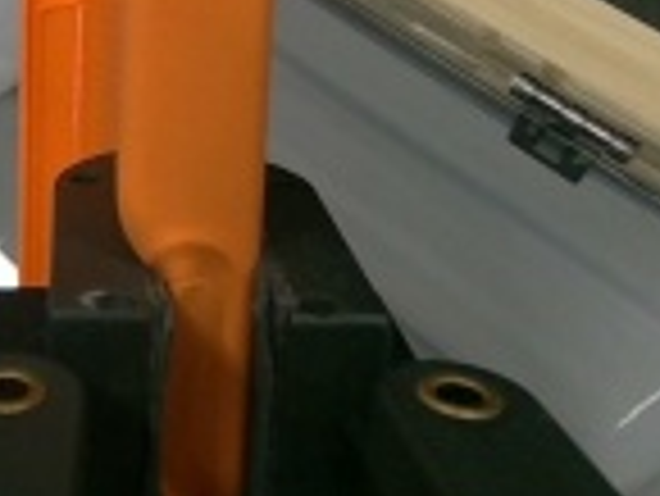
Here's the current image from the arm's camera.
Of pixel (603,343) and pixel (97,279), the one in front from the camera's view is pixel (97,279).
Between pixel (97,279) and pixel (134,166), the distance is 0.4 inches.
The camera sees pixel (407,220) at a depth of 13.5 inches.
